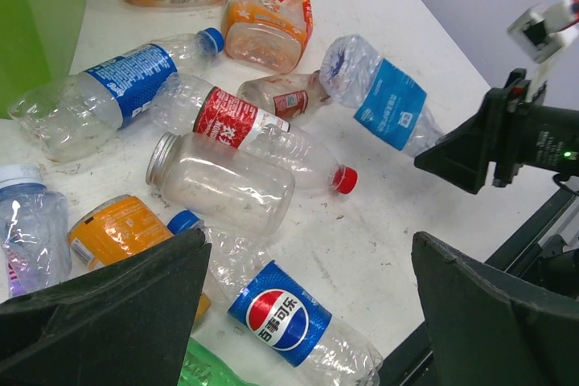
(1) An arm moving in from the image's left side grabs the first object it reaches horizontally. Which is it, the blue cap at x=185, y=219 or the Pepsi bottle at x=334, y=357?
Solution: The blue cap
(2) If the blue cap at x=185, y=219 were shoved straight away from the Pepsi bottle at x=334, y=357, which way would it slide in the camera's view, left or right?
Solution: Left
